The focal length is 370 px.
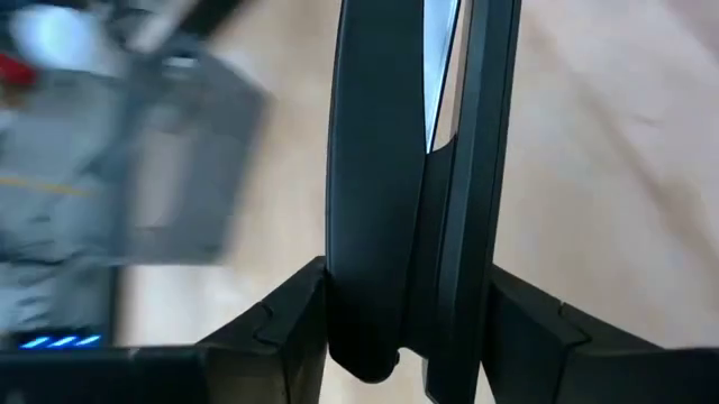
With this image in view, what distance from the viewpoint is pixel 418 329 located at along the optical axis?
0.295 ft

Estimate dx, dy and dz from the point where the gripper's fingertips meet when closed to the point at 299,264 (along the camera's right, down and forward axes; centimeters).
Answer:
(-5.8, 2.6, 17.0)

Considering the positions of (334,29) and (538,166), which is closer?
(538,166)

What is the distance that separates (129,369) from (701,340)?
0.624ft

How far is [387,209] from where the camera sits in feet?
0.295

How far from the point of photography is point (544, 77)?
204 mm

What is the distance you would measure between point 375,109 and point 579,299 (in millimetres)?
142

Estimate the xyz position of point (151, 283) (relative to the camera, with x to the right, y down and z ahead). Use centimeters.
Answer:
(-23.8, 8.7, 40.6)

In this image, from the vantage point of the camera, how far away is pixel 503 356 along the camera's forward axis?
8.1cm

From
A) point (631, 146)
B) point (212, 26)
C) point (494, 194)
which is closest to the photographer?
point (494, 194)

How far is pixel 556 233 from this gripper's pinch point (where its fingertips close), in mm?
112

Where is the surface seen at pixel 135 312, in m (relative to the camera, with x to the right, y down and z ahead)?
(-0.257, 0.121, 0.409)

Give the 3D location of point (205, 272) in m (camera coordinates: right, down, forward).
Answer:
(-0.152, 0.064, 0.350)

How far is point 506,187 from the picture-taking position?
201 mm

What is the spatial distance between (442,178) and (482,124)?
1.6cm

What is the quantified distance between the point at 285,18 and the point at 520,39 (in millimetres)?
260

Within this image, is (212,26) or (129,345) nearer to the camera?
(129,345)

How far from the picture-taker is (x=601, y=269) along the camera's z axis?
0.542 feet

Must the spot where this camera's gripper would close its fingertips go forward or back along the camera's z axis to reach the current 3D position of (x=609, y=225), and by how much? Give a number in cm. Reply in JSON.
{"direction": "forward", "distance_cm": 5.8}

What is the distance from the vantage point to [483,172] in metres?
0.078

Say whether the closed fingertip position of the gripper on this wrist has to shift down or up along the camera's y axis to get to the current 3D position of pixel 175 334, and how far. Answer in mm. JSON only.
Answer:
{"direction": "down", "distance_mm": 106}

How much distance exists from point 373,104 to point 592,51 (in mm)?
169

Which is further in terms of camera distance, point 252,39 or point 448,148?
point 252,39

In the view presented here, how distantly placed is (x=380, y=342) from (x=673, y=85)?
0.183m

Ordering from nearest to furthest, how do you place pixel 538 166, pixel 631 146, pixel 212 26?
pixel 631 146 → pixel 538 166 → pixel 212 26

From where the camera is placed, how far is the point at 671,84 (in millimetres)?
168

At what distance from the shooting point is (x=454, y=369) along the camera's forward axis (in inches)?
3.23
